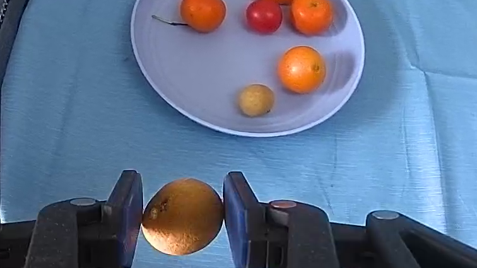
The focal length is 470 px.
1. If I tell a helper to swap the brown-orange round fruit @ (301,67) with the yellowish fruit @ (182,218), in which direction would they carry the brown-orange round fruit @ (301,67) across the image, right or left?
Options: left | right
left
2. Is it untrue that the brown-orange round fruit @ (301,67) is not right of the yellowish fruit @ (182,218)?
Options: no | yes
yes
3. Would making a life-size cutout of the brown-orange round fruit @ (301,67) as large as the lilac plate @ (199,72) really is require scaling it up?
Options: no | yes
yes
